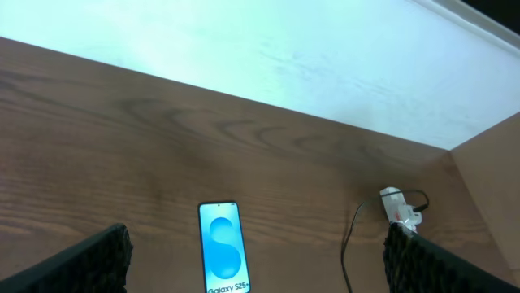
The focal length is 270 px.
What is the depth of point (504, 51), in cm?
60.3
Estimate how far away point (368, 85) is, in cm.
66.5
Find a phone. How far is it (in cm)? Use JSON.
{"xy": [226, 272], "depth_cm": 43.7}
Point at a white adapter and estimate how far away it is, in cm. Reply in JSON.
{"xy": [401, 214], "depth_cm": 61.7}
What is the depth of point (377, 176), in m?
0.733
